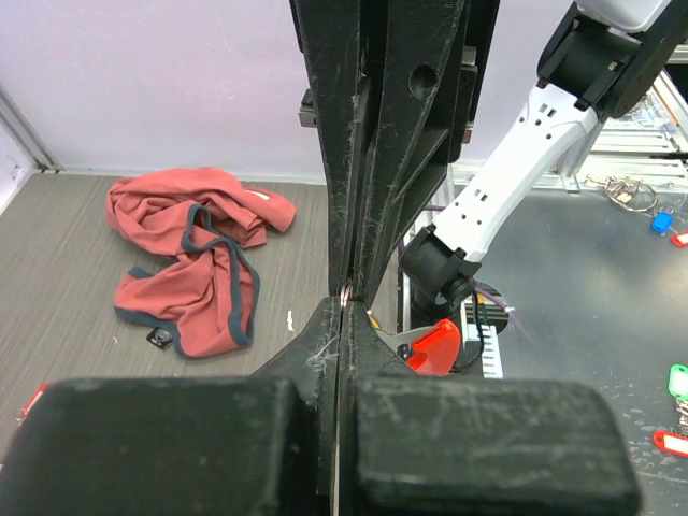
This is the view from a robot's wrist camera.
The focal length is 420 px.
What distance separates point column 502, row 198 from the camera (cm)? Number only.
44.6

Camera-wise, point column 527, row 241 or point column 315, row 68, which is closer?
point column 315, row 68

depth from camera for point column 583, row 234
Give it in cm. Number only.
67.3

